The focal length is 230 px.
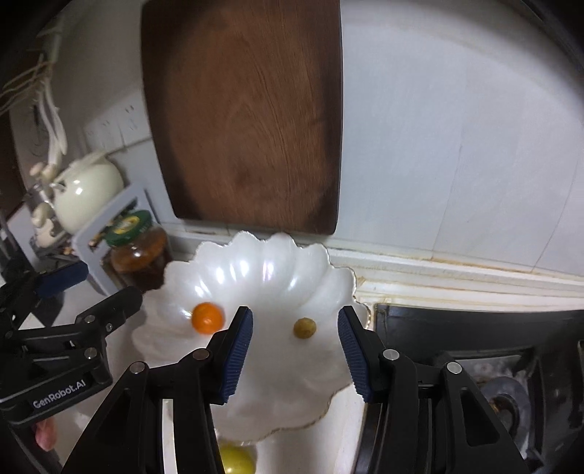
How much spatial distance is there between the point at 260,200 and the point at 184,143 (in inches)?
5.27

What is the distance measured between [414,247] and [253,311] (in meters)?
0.255

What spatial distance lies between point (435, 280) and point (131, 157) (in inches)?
22.96

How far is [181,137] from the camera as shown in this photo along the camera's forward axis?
0.245 metres

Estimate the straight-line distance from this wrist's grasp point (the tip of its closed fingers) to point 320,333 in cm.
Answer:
15.8

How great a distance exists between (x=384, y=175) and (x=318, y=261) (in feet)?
0.475

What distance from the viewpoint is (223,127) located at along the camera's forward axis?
0.226 meters

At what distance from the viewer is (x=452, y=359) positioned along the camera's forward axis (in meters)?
0.169

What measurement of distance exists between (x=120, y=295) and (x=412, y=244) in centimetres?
34.3

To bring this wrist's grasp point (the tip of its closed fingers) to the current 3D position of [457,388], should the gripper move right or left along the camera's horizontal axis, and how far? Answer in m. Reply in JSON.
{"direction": "right", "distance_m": 0.054}

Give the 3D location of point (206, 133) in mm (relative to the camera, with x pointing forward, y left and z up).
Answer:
(236, 110, 145)

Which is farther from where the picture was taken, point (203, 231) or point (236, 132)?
point (203, 231)

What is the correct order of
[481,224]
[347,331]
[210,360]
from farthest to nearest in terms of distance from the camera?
[481,224] > [347,331] > [210,360]

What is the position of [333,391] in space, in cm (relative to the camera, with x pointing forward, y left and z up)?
(17.6, -3.5, -13.0)

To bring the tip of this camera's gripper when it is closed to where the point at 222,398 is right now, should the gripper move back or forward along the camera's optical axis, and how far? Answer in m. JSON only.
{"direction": "back", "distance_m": 0.066}

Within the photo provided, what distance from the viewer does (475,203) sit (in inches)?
8.99

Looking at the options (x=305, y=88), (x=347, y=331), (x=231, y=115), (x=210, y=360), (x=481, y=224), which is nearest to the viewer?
(x=210, y=360)

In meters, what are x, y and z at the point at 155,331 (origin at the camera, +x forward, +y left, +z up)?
(0.237, 0.181, -0.105)

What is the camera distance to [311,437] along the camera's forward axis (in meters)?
0.179

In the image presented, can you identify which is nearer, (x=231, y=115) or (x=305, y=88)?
(x=305, y=88)

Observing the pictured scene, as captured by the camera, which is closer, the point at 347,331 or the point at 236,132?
the point at 347,331

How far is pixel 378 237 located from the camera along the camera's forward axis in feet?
1.021

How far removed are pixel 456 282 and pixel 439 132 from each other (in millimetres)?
242

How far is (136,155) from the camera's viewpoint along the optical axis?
0.312 m

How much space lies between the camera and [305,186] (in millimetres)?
250

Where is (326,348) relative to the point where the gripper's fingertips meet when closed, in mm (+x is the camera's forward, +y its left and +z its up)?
(120, -36, -80)

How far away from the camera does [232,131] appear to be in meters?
0.228
